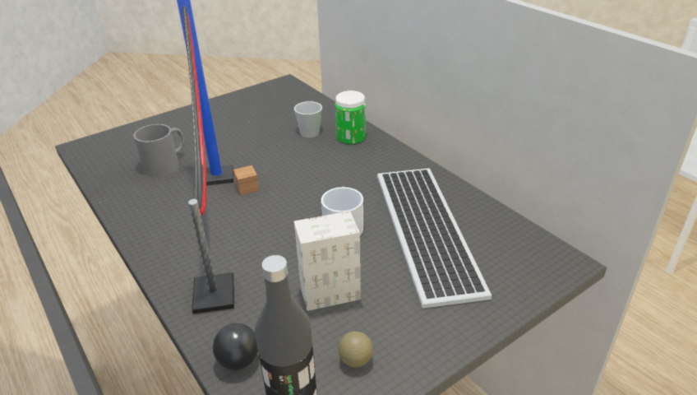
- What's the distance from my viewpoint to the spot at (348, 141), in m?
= 1.511
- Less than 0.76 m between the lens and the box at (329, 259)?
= no
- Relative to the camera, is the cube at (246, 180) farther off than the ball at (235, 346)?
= yes
